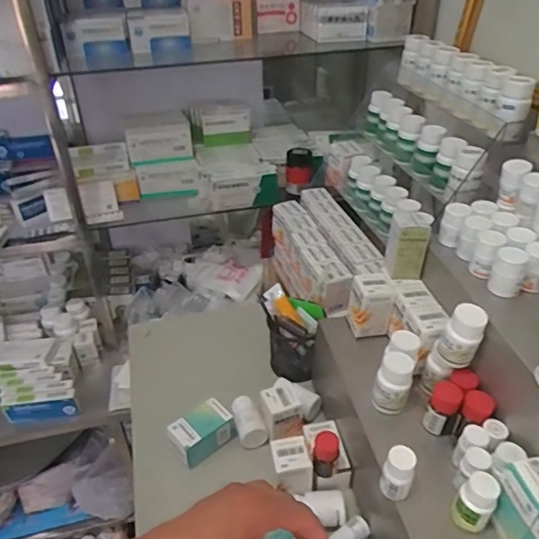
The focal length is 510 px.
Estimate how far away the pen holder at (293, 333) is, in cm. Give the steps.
Edge pixels: (279, 283), (279, 377)
True span ≈ 14.2 cm
Apparent span = 377 - 283 = 94 px
Distance = focal length * true span / apparent span = 510 * 14.2 / 94 = 77.0 cm
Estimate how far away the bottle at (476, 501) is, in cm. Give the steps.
Edge pixels: (490, 473), (462, 529)
True span ≈ 5.6 cm
Apparent span = sqrt((490 - 462)^2 + (529 - 473)^2) = 63 px
Distance = focal length * true span / apparent span = 510 * 5.6 / 63 = 45.3 cm
